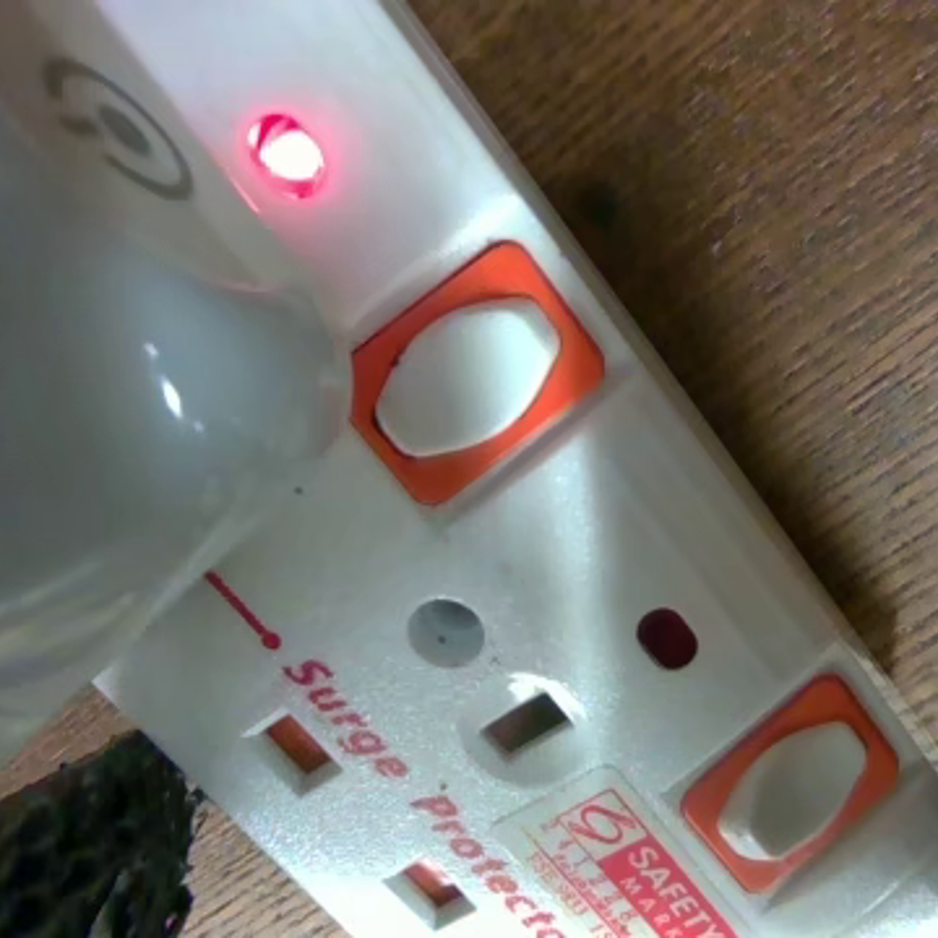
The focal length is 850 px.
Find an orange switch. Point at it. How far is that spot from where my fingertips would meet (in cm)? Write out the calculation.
Where the fingertips would meet: pixel (595, 777), depth ≈ 9.5 cm
Orange switch: pixel (809, 769), depth ≈ 8.8 cm
Forward = object depth - fingertip depth = 8.8 - 9.5 = -0.7 cm
Right of the fingertips ≈ 2.2 cm
Down from the fingertips ≈ -0.3 cm
Total distance = sqrt(forward^2 + right^2 + down^2) = sqrt((-0.7)^2 + 2.2^2 + (-0.3)^2) = 2.3 cm
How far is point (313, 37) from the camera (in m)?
0.068
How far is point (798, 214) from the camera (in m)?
0.092
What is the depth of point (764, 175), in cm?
9.1
